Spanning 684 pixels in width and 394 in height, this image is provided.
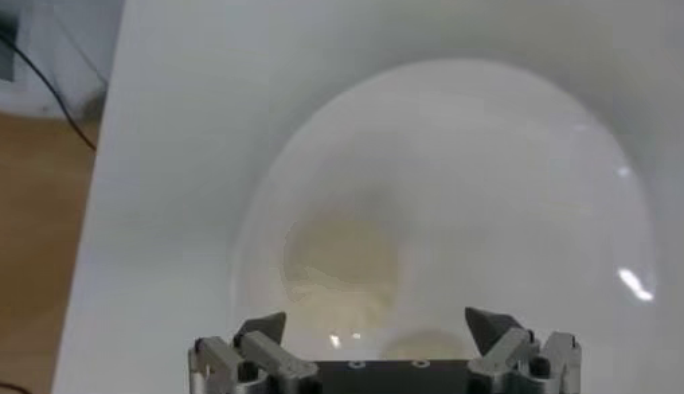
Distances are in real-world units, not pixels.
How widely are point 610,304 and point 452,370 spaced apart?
25.2cm

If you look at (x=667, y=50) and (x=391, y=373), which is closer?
(x=391, y=373)

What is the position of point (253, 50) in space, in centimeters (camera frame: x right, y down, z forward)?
(-5.9, -9.7, 30.2)

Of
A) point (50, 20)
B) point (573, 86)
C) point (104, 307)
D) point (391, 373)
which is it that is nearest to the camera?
point (391, 373)

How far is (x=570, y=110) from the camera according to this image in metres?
0.309

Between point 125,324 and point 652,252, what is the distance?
38.5 cm

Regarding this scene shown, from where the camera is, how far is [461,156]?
318 mm

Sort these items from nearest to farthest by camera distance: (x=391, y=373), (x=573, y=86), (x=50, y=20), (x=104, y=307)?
(x=391, y=373)
(x=104, y=307)
(x=573, y=86)
(x=50, y=20)

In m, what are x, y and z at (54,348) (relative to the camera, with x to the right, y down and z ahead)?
(-0.626, 0.331, 0.964)

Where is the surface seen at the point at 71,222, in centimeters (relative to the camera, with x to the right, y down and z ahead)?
(-57.6, 5.5, 95.8)

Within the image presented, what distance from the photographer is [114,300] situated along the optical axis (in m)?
0.295

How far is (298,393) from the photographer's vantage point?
144 mm

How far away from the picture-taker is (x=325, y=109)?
28.1cm

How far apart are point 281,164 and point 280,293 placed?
90 millimetres

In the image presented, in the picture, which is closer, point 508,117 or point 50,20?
point 508,117

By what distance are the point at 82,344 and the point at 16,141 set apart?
2.737ft

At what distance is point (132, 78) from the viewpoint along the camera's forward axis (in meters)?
0.291

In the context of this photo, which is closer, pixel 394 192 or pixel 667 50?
pixel 394 192

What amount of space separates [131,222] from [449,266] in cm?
22.3

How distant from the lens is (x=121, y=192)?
0.292 m

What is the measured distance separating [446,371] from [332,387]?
0.041 meters

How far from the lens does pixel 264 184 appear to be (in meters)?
0.285

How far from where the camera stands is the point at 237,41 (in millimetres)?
300
